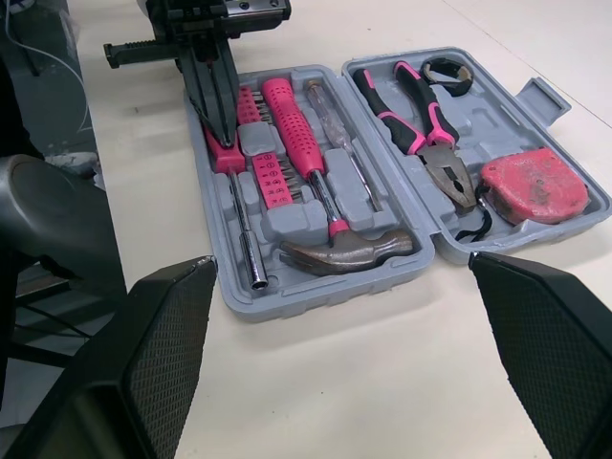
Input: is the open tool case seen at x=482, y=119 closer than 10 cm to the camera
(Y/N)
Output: N
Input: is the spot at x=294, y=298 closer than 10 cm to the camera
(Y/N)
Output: N
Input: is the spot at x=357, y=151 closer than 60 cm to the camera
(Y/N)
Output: Y
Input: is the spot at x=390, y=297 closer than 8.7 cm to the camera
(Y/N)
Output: N
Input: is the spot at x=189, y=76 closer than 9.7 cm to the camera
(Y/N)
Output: N
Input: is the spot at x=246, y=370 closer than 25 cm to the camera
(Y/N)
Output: Y
